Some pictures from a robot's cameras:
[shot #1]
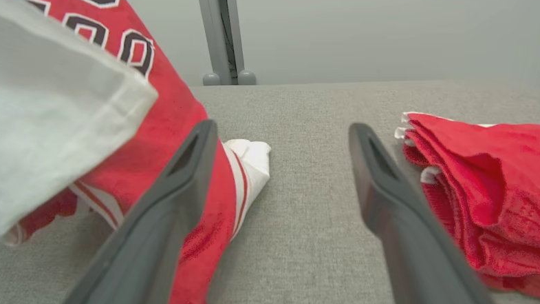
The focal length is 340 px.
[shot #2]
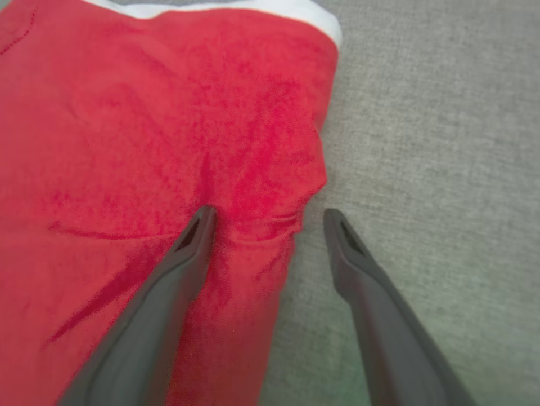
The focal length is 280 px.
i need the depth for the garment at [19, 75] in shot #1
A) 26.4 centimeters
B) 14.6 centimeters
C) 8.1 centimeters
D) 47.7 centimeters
B
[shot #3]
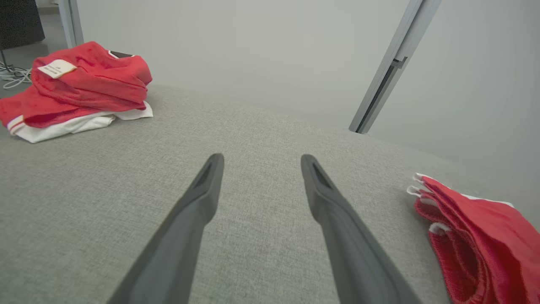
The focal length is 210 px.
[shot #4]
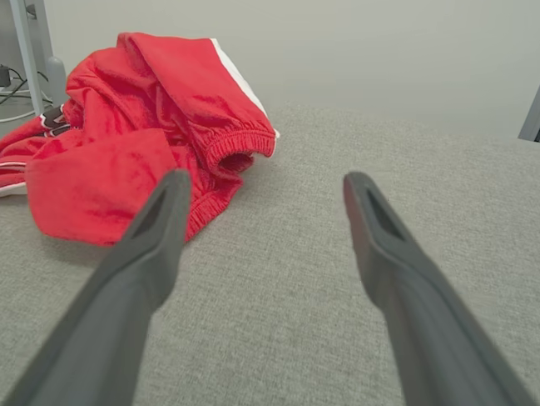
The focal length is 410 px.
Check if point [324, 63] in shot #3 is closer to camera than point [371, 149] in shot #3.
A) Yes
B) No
B
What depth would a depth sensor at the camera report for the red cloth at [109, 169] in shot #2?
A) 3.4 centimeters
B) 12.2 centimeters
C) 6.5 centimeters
B
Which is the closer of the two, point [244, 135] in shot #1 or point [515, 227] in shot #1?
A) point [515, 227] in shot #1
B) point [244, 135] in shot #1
A
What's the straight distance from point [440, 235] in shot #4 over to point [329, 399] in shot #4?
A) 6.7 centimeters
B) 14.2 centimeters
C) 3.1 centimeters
B
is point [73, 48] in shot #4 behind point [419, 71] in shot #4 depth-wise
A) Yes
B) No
A
